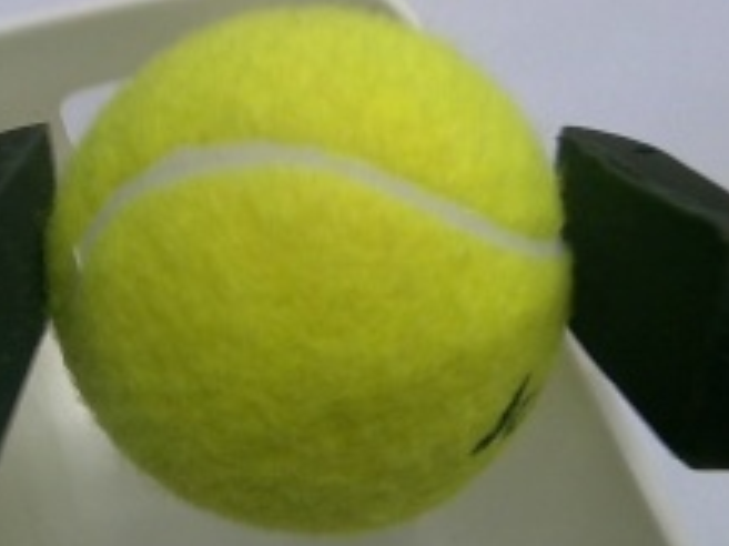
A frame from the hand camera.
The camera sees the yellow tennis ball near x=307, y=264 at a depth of 7.8 cm.
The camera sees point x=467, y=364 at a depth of 8.6 cm.
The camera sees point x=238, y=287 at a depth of 7.8 cm.
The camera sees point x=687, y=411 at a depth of 8.8 cm.
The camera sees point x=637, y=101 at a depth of 26.6 cm.
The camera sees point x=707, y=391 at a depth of 8.6 cm.
